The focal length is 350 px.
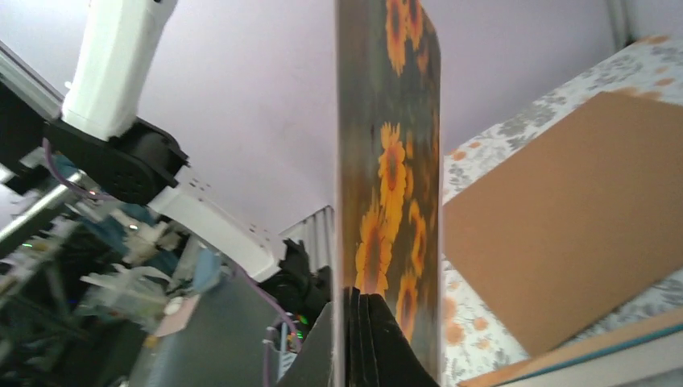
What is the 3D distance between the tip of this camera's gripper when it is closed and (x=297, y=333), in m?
0.518

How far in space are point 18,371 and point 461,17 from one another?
123.26 inches

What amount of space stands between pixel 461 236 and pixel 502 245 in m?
0.071

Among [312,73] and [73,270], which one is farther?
[73,270]

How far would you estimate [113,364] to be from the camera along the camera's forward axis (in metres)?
2.285

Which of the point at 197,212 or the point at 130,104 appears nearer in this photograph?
the point at 130,104

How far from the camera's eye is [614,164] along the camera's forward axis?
496mm

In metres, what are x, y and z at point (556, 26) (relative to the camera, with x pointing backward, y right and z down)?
(-0.690, 0.431, -0.343)

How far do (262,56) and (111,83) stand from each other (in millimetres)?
356

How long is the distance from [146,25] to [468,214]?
1.701 ft

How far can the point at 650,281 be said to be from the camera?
370 mm

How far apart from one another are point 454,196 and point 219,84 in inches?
20.05

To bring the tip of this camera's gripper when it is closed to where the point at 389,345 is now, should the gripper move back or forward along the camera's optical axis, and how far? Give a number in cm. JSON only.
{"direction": "back", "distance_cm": 3.3}

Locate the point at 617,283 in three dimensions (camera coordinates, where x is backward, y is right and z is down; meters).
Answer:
(-0.386, 0.310, 0.098)

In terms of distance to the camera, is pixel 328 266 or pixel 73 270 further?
pixel 73 270

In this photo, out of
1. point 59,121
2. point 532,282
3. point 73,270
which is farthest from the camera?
point 73,270

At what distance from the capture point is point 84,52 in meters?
0.347

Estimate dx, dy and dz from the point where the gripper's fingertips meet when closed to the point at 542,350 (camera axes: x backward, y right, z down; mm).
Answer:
(-287, 221, 137)

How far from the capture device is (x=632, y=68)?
0.614m

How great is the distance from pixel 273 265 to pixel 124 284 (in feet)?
2.079

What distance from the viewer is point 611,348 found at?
347mm

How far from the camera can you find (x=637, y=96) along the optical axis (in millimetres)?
562

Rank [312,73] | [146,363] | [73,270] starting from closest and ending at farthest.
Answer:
[312,73] < [146,363] < [73,270]

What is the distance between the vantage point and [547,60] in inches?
28.52

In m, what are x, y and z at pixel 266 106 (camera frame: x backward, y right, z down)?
(-0.724, -0.159, -0.190)

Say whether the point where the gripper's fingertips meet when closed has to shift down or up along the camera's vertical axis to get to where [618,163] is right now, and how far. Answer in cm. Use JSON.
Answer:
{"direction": "up", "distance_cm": 8.2}

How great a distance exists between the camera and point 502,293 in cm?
45.3
